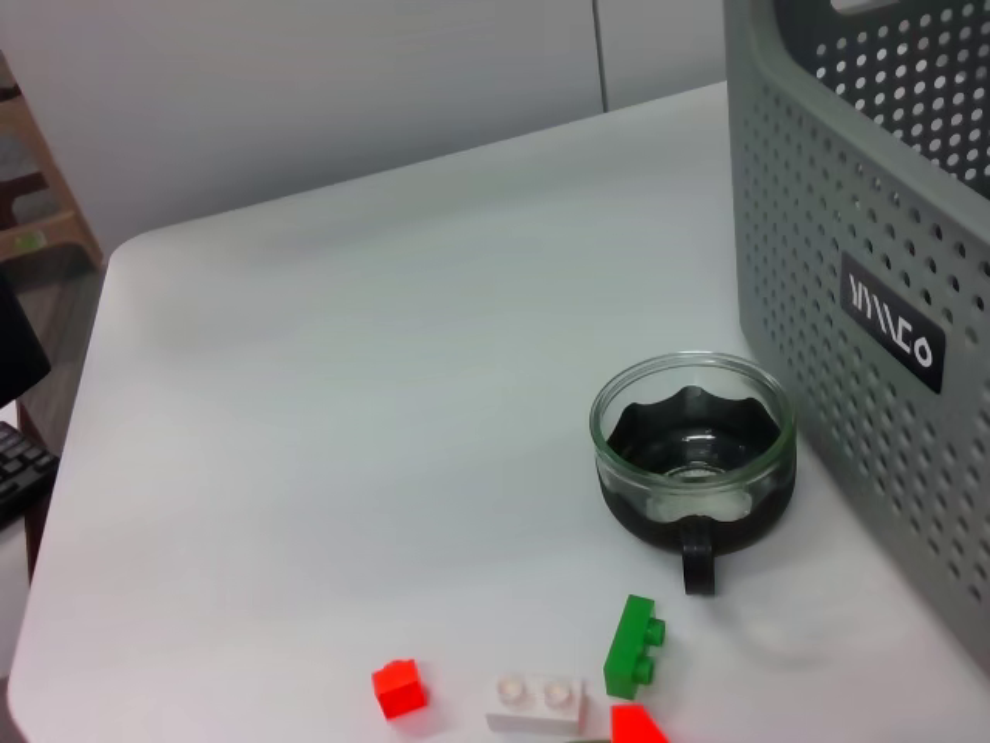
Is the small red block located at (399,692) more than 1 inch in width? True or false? False
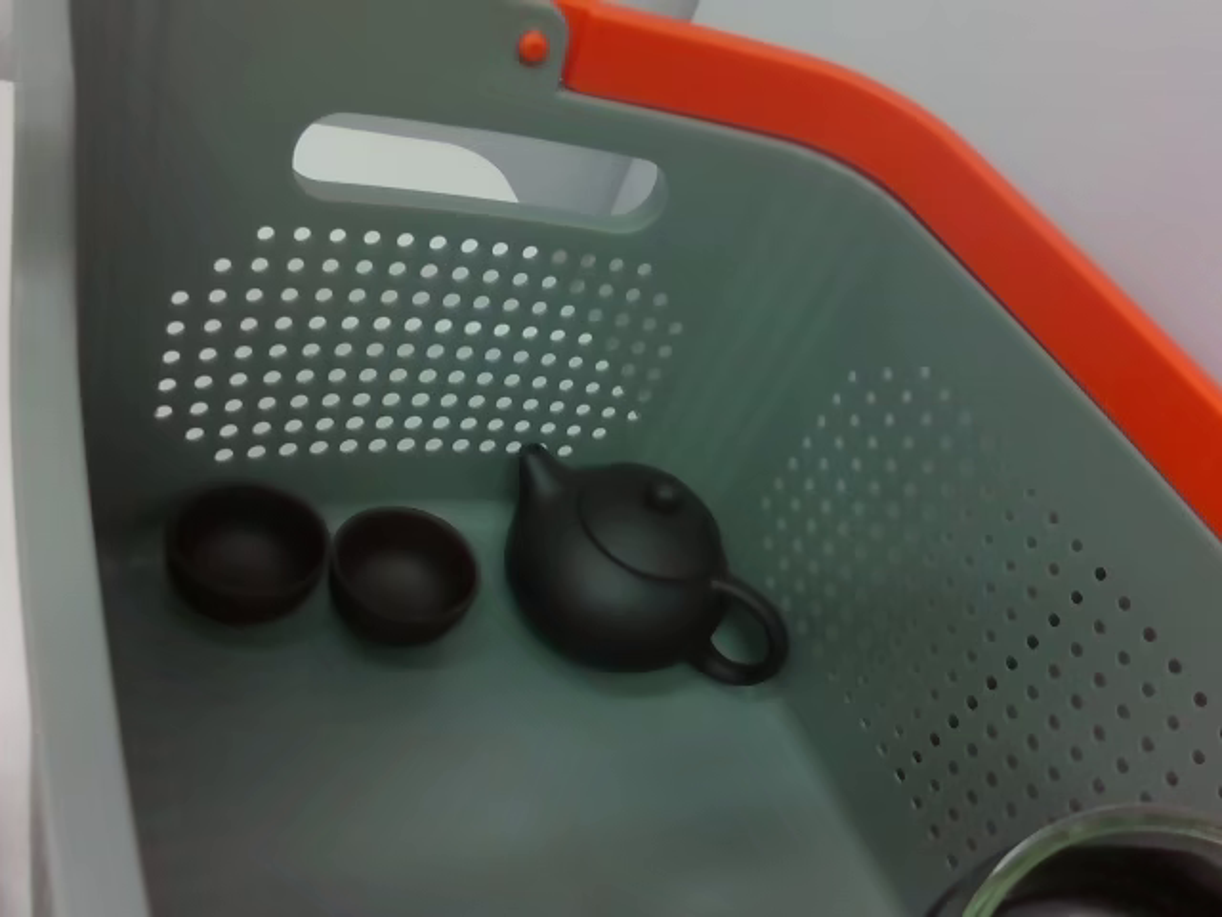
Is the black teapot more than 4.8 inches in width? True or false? False
